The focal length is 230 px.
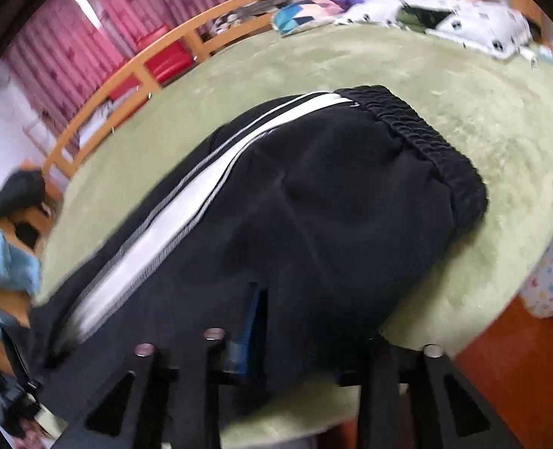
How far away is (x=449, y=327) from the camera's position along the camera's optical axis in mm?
102

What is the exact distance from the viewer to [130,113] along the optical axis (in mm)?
884

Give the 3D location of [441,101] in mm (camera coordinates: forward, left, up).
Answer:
(200, -195, 151)

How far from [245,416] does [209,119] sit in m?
0.46

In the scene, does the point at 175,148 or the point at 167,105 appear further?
the point at 167,105

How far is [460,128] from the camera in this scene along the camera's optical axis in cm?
17.1

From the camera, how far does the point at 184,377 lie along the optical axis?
5.5 cm

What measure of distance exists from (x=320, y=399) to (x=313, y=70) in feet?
1.55

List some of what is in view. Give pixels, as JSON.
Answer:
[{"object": "ribbed elastic waistband", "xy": [424, 144]}]

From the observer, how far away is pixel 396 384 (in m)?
0.05

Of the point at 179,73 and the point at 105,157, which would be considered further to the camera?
the point at 179,73

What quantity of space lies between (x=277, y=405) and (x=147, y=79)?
1214 millimetres

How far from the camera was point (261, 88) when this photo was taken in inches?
15.81

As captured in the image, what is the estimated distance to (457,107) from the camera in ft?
0.61

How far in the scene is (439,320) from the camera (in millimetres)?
108

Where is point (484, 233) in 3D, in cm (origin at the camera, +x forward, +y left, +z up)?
(11.8, -14.9, -0.5)

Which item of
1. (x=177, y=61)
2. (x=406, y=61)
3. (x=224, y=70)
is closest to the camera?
(x=406, y=61)

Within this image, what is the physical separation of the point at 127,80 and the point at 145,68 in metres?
1.24
